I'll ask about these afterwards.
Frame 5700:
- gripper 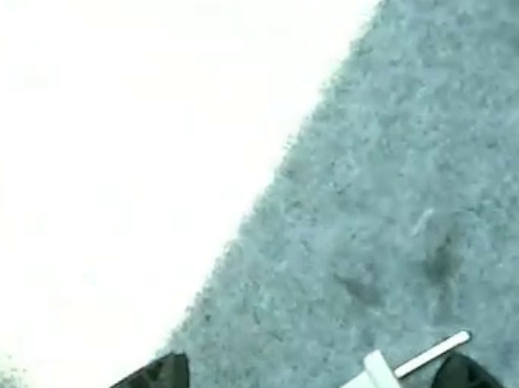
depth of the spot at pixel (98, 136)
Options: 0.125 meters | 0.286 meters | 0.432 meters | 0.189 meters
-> 0.189 meters
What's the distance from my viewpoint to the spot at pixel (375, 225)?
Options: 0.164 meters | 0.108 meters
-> 0.164 meters
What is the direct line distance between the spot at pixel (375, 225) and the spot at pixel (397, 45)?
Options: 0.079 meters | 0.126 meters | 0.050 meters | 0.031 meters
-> 0.050 meters
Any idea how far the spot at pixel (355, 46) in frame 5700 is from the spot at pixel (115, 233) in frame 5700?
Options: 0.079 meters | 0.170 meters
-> 0.079 meters
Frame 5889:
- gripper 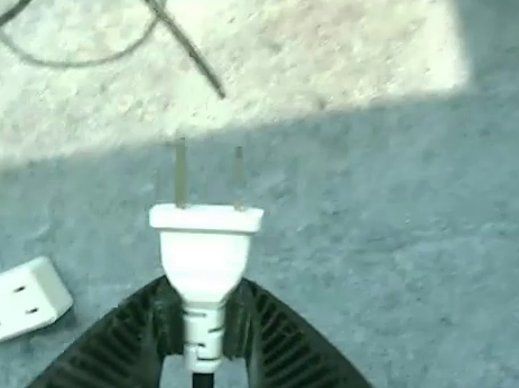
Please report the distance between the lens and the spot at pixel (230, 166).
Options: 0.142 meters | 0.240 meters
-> 0.240 meters
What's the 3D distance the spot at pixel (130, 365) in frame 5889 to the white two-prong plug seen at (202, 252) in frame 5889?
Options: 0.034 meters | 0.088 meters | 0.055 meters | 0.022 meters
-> 0.034 meters
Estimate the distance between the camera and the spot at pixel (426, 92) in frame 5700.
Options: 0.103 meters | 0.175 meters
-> 0.175 meters
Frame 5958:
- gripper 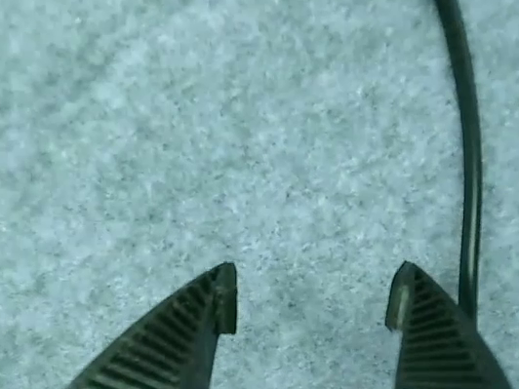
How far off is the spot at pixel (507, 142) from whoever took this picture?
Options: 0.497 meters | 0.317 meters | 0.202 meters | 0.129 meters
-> 0.129 meters
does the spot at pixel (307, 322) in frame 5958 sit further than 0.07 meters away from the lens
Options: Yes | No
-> Yes
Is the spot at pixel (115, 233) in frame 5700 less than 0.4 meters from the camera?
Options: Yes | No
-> Yes
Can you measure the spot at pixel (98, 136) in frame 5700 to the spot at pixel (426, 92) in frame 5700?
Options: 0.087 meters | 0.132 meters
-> 0.087 meters
